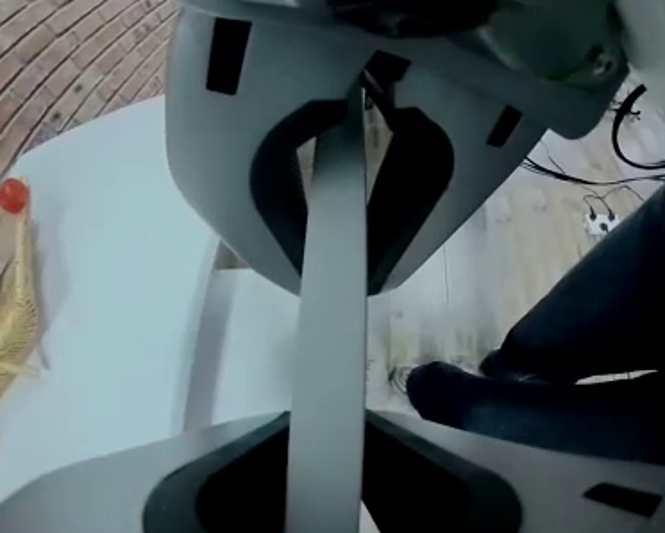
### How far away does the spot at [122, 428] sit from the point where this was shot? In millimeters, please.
142 mm

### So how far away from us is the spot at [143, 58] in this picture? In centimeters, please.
65.1 cm

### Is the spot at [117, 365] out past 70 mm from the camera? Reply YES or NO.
YES

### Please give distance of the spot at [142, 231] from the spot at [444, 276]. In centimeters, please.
91.7 cm

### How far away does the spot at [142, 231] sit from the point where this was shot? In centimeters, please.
20.5 cm

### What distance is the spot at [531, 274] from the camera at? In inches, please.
35.4 in

